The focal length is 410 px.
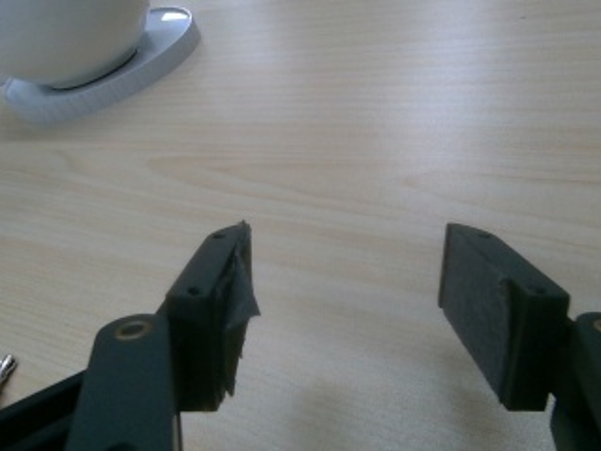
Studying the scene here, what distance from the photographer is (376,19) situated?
0.964 ft

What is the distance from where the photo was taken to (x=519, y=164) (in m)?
0.174

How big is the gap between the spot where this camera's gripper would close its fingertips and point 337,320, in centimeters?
4.3

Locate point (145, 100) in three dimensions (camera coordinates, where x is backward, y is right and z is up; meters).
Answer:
(-0.291, -0.110, 0.089)

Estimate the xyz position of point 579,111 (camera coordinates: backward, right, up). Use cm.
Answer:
(-18.6, 13.0, 5.3)

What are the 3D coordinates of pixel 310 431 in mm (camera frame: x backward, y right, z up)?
(-123, 3, -62)

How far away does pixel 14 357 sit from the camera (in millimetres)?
168

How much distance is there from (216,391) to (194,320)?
1.4cm

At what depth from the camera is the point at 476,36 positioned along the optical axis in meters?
0.249

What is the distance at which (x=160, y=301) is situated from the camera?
0.169 metres

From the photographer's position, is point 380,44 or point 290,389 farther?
point 380,44

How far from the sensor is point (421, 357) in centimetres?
13.0

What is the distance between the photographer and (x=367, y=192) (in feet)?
0.603

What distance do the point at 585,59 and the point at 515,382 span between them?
0.214 metres

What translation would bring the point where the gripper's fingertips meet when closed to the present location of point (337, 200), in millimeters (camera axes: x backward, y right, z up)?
(-73, 5, 18)

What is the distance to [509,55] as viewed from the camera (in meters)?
0.228

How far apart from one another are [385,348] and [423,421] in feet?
0.081

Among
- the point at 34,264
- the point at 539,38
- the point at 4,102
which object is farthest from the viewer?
the point at 4,102

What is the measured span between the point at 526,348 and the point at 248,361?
0.097 m

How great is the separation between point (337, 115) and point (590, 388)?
191 millimetres

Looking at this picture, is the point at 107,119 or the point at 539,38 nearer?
the point at 539,38

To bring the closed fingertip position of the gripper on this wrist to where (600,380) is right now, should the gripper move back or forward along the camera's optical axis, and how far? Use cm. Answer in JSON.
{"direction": "back", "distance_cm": 5.7}

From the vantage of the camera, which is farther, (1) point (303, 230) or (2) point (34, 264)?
(2) point (34, 264)

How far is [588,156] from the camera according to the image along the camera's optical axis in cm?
16.8

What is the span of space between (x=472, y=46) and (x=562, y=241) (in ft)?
0.494

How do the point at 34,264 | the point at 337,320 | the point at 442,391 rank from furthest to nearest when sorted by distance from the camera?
the point at 34,264 → the point at 337,320 → the point at 442,391

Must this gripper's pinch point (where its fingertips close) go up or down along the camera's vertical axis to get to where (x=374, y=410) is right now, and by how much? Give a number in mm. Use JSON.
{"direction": "down", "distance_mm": 50}
